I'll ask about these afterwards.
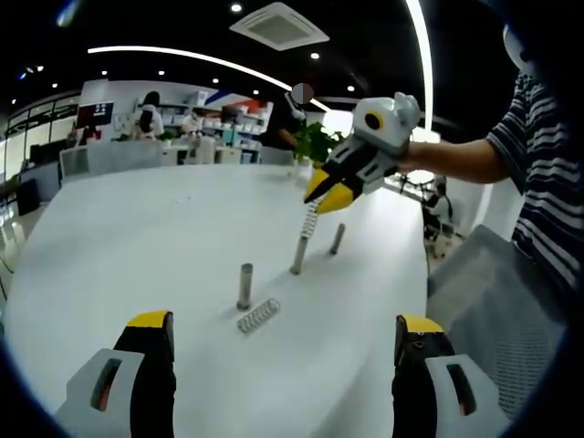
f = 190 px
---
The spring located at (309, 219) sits 9.5 inches from the camera.
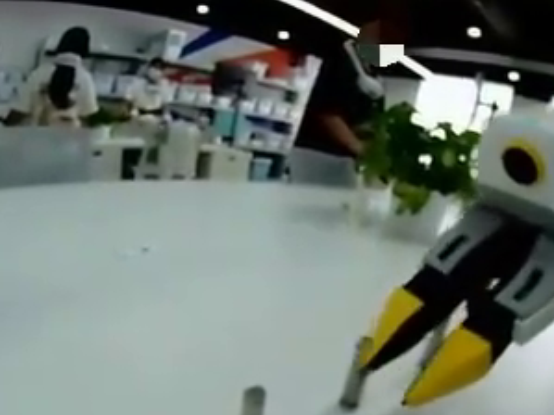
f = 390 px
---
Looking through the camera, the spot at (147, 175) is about 114.4 inches away.
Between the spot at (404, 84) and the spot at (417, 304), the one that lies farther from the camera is the spot at (404, 84).
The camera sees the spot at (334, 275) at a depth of 21.9 inches.
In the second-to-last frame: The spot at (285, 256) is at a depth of 12.5 inches.
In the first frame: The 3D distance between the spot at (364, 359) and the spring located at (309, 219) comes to 7.0 inches.
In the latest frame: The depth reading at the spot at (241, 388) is 10.5 inches.
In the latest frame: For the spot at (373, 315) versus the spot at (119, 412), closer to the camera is the spot at (119, 412).
